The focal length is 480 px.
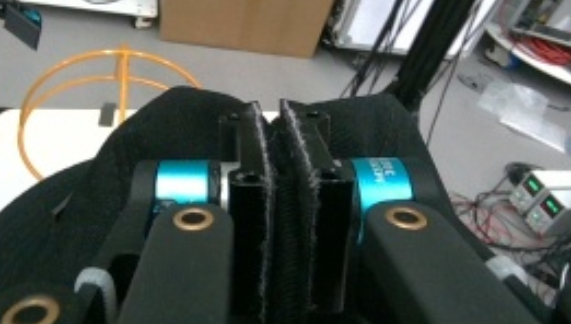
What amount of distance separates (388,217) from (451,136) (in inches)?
86.24

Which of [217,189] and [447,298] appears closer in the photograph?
[447,298]

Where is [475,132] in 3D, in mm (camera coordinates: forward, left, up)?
(2219, -826, 136)

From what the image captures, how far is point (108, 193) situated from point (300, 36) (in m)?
2.143

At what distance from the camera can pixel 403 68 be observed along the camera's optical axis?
1.579 metres

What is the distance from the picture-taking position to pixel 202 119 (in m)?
0.137

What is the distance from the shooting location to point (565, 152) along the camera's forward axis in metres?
2.288

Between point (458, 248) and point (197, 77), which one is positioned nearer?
point (458, 248)

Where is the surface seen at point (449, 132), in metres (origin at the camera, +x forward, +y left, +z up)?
(2.164, -0.698, 0.133)

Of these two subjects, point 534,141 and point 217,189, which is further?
point 534,141

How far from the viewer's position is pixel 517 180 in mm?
1980

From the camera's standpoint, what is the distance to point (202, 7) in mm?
1985

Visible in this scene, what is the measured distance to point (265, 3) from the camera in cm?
203.0

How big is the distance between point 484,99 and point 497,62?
1.633 feet

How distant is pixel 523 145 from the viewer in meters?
2.237

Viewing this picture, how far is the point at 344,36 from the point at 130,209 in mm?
2208

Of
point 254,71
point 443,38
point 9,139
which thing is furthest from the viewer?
point 254,71

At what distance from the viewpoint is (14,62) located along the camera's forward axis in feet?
5.435

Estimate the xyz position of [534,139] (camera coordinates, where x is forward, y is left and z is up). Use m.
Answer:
(2.304, -1.109, 0.111)

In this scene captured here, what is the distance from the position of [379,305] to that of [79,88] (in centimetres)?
177.3

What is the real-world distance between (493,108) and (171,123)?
2.496 meters

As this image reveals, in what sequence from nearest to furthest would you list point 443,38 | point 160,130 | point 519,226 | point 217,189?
point 217,189 < point 160,130 < point 443,38 < point 519,226

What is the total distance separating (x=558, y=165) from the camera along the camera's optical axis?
2.190 meters
